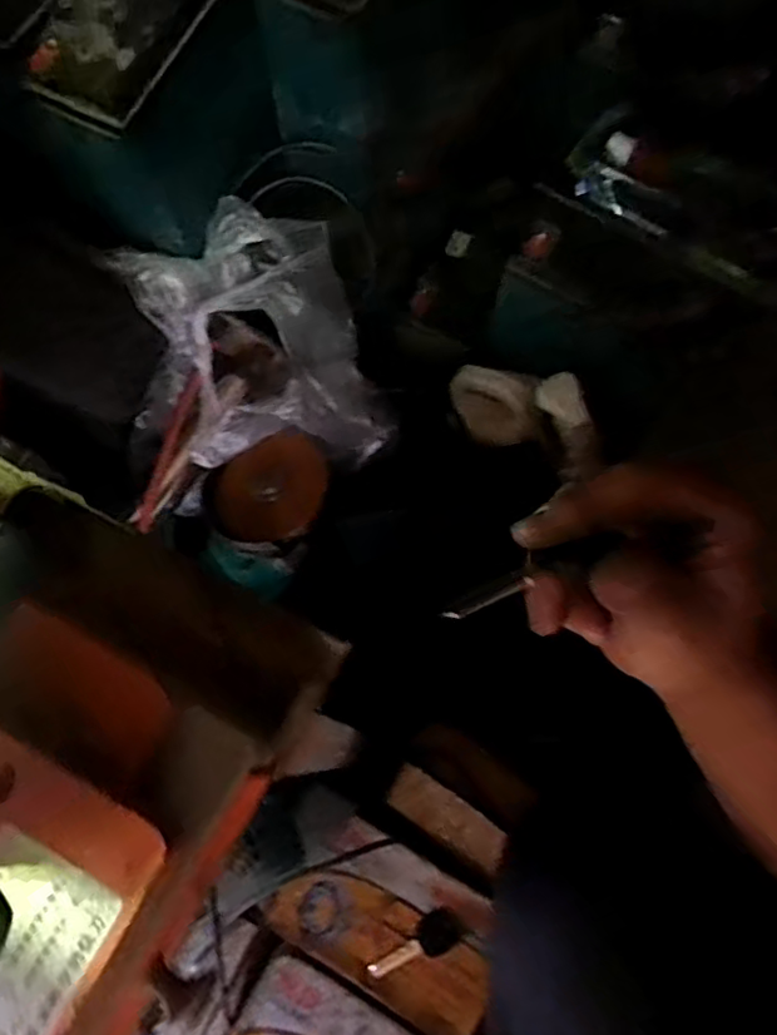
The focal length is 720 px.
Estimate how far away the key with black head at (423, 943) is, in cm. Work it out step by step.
Opposite edges: (377, 980), (457, 916)
True size: about 7.4 cm
Size in pixels = sqrt((457 - 377)^2 + (980 - 916)^2) = 102 px
Distance = focal length * true size / size in pixels = 720 * 7.4 / 102 = 52.2 cm
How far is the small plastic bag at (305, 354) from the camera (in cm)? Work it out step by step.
Opposite edges: (121, 249), (197, 512)
True size: about 20.1 cm
Size in pixels = sqrt((197 - 121)^2 + (512 - 249)^2) = 274 px
Distance = focal length * true size / size in pixels = 720 * 20.1 / 274 = 52.8 cm
